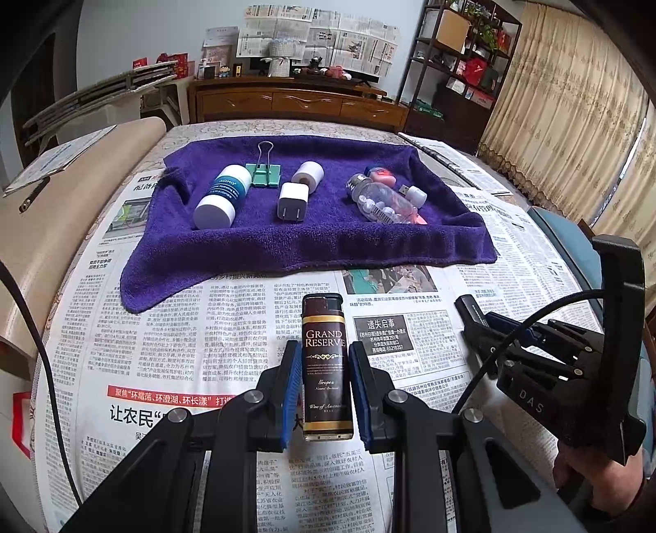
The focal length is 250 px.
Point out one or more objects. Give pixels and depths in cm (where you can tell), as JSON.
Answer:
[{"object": "wooden sideboard", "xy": [295, 100], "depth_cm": 157.6}, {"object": "purple towel", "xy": [287, 246], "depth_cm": 18.1}, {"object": "white roll", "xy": [307, 175], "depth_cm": 24.7}, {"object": "blue-white bottle", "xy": [223, 197], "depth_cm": 19.3}, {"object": "clear bottle", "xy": [381, 202]}, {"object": "green binder clip", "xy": [265, 170], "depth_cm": 26.0}]

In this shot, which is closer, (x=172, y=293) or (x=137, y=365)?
(x=137, y=365)

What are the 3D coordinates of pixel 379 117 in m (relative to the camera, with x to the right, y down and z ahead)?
(0.477, -1.440, 1.784)

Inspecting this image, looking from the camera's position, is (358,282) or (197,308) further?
(358,282)

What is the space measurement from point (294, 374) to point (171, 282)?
0.435 ft

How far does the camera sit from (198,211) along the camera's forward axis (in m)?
0.185

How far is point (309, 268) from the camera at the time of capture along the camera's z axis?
0.671 ft

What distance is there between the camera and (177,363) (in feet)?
0.455

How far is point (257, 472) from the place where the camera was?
0.357ft

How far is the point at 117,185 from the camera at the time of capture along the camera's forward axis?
0.246 m

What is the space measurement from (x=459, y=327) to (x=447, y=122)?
265.4cm

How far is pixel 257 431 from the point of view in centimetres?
6.4

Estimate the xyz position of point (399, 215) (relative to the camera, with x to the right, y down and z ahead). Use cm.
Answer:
(7.1, -6.5, 22.1)

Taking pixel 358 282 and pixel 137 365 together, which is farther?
pixel 358 282

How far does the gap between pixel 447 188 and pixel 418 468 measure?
0.325m

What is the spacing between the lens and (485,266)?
25.6 centimetres

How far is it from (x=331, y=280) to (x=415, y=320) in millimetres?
74

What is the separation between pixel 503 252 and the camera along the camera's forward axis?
0.286 metres
